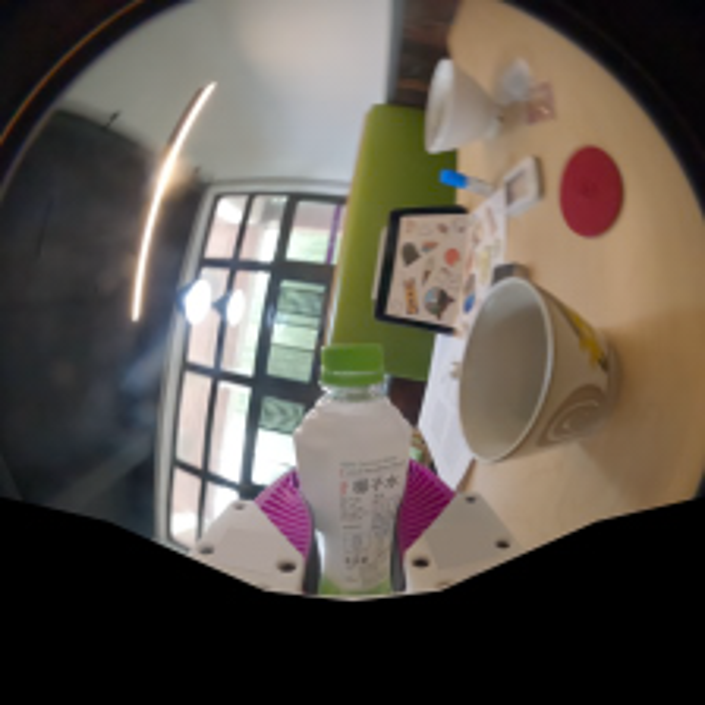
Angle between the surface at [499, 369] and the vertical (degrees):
20
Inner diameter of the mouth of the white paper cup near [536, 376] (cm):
9.6
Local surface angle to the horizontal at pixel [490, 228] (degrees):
1
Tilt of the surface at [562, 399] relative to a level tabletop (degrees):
83
